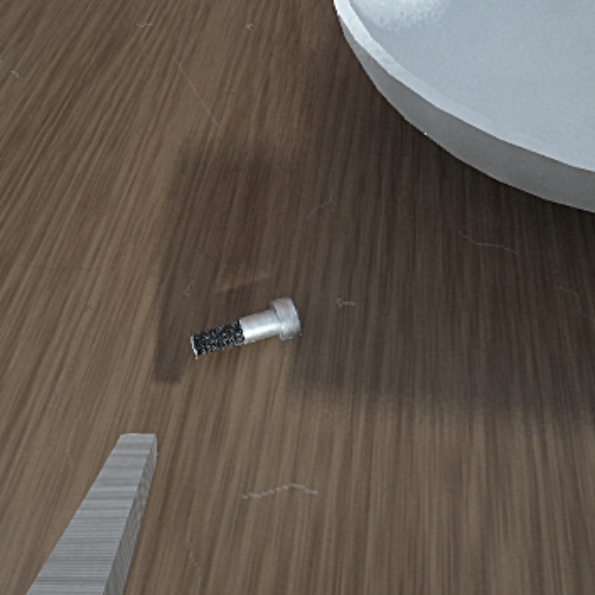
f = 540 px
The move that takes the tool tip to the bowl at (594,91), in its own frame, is 5.3 centimetres right, 5.2 centimetres up and 6.8 centimetres forward.
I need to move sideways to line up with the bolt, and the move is 2.8 centimetres left.
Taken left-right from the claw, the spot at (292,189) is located 1.9 centimetres left.
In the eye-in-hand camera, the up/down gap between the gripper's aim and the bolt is 1.2 centimetres up.
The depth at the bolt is 9.7 centimetres.
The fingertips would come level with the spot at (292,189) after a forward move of 5.4 centimetres.
